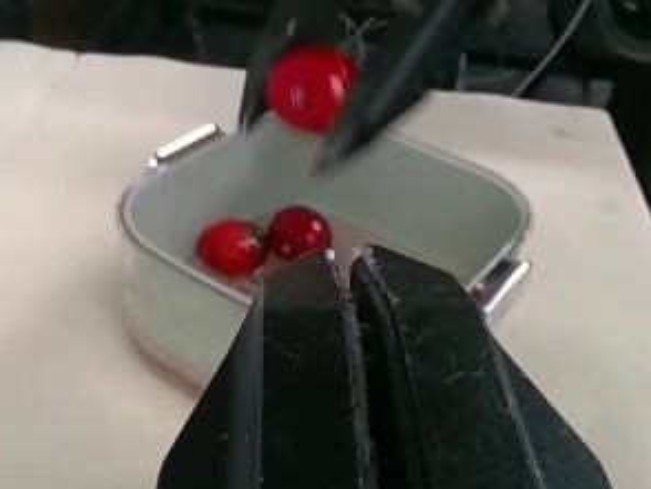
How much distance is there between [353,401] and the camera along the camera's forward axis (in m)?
0.067

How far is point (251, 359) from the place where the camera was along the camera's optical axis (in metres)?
0.071

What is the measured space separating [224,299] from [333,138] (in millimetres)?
73

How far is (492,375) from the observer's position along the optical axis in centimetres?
7.0

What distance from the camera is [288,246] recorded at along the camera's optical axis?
40.5 cm

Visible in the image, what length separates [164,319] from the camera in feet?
1.122

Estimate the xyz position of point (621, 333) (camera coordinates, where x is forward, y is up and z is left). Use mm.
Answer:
(440, -43, -145)

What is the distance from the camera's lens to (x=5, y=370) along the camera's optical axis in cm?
37.6

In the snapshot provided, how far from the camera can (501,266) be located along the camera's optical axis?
0.325 m

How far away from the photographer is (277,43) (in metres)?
0.299

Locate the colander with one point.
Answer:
(428, 195)

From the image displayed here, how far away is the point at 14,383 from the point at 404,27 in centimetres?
22.9

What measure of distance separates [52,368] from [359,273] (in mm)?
323

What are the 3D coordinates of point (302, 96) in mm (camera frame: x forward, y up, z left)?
(283, 48, 8)
